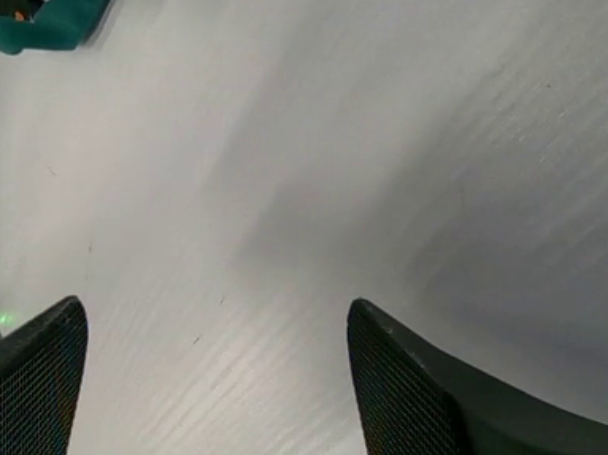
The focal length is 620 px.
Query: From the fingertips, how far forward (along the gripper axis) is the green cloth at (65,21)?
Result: About 0.114 m
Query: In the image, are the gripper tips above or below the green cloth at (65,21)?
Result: Below
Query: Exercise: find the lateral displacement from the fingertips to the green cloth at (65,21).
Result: Left by 0.053 m
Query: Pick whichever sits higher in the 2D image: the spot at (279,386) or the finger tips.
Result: The finger tips
